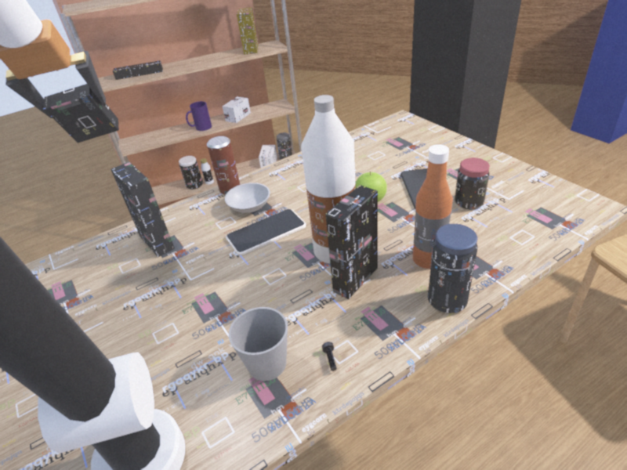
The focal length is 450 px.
From where the camera sits, does the spot at column 224, row 167 lie nearer than the box at column 353, row 240? Write 1 for yes and 0 for no. -> 0
Distance of the cup at column 261, row 338 from camera < 160 cm? Write 1 for yes and 0 for no. -> 1
The jar at column 452, row 267 and the can at column 223, row 164: which one is nearer to the camera? Tell me briefly. -> the jar
Camera-to-spot at column 242, row 86 range? Tell me briefly. -> Maybe 249.0 cm.
how far between the jar at column 452, row 267 and the can at column 223, row 164
Tell me briefly. -> 58.2 cm
I need the actual distance from the spot at column 219, row 168 to the cup at column 261, row 338, not the on-screen one. Tell me briefly. -> Around 47.2 cm, point to point.
What's farther from the viewpoint: the spot at column 85, row 403 or the spot at column 372, row 407? Answer in a sentence. -> The spot at column 372, row 407 sits farther back.
